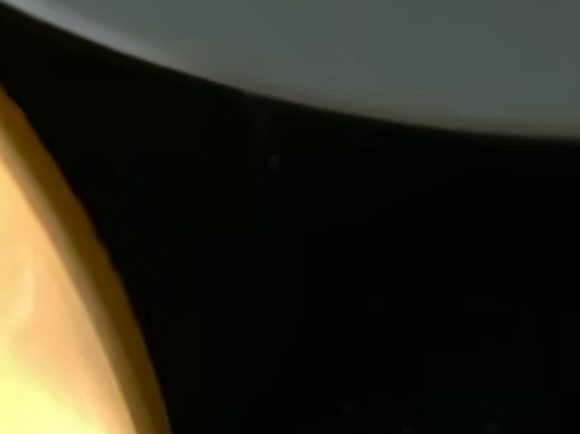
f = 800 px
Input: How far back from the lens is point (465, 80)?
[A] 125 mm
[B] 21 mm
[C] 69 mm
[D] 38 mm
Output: [C] 69 mm
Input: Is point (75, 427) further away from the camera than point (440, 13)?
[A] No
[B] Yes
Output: [B] Yes
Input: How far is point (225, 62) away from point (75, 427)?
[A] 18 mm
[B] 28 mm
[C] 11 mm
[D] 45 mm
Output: [D] 45 mm
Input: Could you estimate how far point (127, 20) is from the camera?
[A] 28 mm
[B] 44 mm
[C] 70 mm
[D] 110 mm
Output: [C] 70 mm
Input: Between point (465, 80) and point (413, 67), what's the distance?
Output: 4 mm
